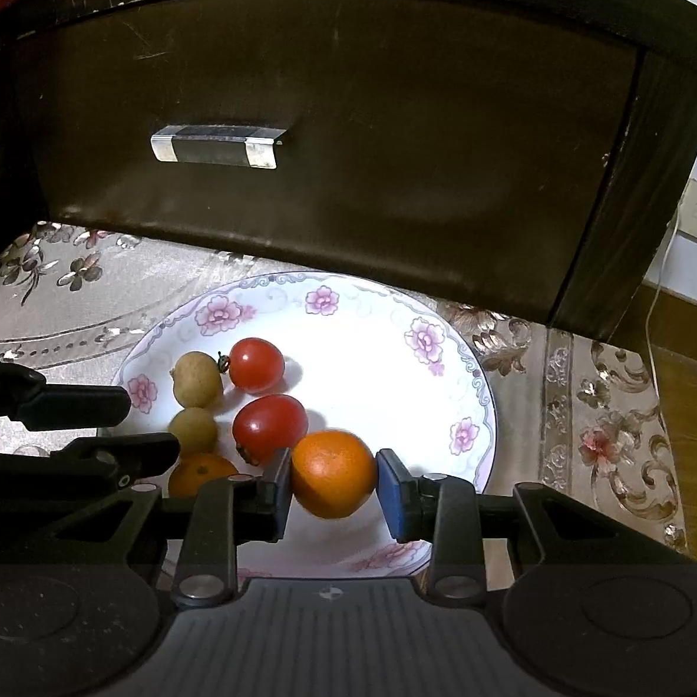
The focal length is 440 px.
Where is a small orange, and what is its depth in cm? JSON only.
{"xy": [332, 465], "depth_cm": 12.4}
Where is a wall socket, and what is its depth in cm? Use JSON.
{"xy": [695, 215], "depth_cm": 46.4}
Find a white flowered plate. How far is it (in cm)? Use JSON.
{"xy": [375, 366], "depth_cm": 23.2}
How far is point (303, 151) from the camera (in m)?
0.24
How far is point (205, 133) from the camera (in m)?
0.23
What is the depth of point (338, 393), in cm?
22.5
